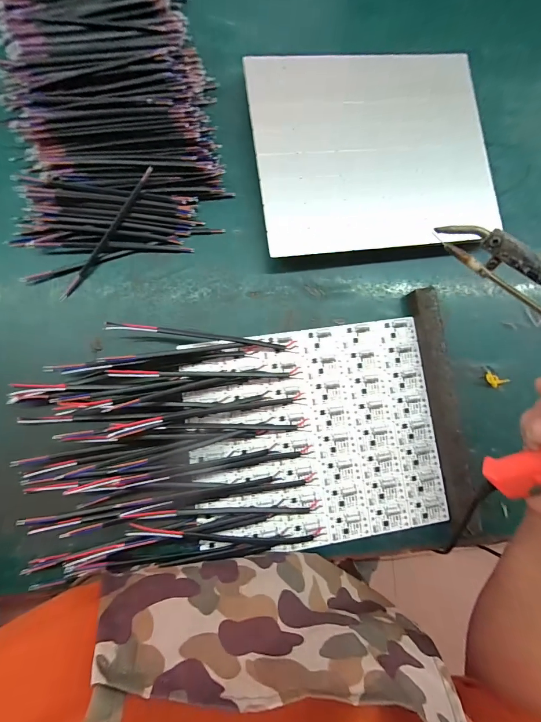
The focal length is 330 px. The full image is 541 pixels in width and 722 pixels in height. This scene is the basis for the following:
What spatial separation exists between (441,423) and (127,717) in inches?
12.17

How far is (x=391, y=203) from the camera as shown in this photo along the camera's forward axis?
326 millimetres

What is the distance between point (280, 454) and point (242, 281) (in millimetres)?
172

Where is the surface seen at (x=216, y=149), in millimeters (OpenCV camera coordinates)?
(-54, -214, 329)

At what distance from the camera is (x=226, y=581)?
8.93 inches

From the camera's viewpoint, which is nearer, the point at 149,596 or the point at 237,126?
the point at 149,596

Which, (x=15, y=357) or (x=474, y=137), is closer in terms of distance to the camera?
(x=15, y=357)

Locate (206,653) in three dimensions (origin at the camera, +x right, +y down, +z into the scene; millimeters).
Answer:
(-34, 155, 173)

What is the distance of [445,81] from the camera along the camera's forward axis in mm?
345

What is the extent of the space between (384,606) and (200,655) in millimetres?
196

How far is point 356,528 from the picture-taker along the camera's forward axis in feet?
1.019

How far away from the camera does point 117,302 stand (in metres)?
0.309

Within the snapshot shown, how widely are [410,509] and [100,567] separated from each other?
0.907ft

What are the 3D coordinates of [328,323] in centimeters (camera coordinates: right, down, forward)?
(5.9, -3.8, 33.0)

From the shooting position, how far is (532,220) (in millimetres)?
368

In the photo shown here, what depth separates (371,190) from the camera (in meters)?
0.325

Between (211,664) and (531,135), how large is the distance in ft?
1.936

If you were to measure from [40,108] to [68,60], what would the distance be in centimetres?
5.0

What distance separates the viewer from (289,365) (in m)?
0.315

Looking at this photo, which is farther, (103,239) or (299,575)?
(103,239)

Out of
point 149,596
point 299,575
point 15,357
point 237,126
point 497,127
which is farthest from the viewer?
point 497,127

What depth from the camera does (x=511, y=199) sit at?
1.208 ft

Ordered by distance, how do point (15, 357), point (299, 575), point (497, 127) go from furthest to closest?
point (497, 127) > point (15, 357) > point (299, 575)
